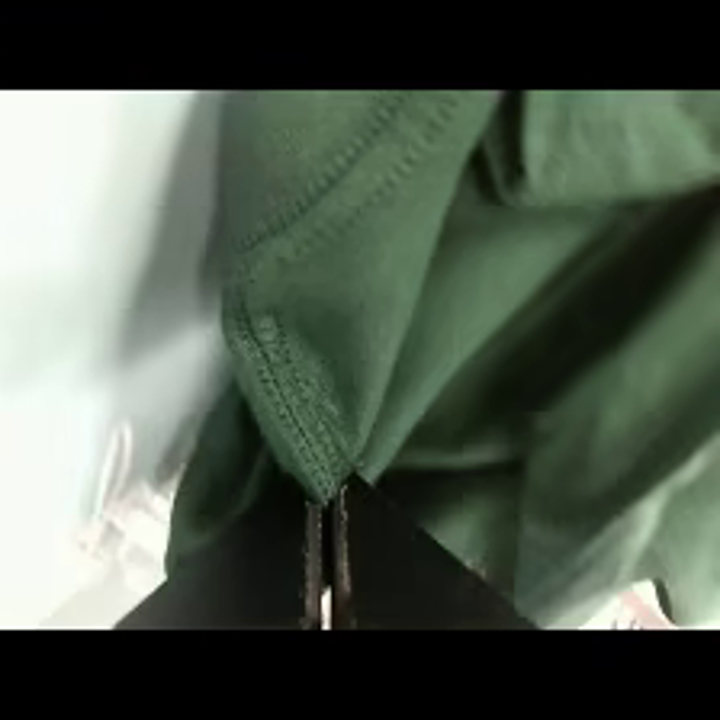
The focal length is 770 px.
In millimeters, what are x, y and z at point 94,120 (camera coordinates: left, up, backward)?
(35, 36, -111)

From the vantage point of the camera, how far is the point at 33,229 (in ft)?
0.371

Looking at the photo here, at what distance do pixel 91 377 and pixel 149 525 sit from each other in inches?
2.47

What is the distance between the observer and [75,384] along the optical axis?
0.140 metres

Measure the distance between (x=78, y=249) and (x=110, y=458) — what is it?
55 mm

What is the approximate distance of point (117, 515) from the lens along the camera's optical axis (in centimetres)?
17.7

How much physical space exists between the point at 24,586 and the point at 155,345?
5.8 cm

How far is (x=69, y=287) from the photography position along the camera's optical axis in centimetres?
12.5

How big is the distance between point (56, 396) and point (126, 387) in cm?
1.8

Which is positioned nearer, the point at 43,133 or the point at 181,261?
the point at 43,133

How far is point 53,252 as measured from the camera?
11.8 centimetres

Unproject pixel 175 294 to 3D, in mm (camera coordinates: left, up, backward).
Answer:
(31, 15, -149)

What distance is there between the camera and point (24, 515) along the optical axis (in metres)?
0.148

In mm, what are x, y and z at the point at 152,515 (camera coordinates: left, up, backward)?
(45, -36, -192)

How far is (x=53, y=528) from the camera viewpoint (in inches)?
6.23

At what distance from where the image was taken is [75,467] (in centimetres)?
15.4

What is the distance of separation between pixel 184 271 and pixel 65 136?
4.3 cm

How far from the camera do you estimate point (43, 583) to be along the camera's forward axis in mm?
166

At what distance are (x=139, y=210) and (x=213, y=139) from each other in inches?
0.72

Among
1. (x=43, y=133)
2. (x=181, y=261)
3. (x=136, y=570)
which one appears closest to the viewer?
(x=43, y=133)

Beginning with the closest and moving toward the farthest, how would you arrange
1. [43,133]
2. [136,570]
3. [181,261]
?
[43,133] < [181,261] < [136,570]

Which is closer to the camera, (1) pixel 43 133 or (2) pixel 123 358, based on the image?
(1) pixel 43 133
